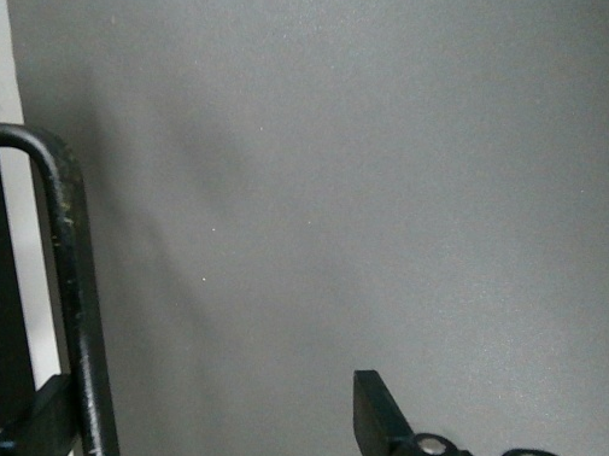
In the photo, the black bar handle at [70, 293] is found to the left of the gripper.
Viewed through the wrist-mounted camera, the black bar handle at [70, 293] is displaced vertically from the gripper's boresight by 0.045 m up.
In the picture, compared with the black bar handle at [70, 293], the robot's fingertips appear lower.
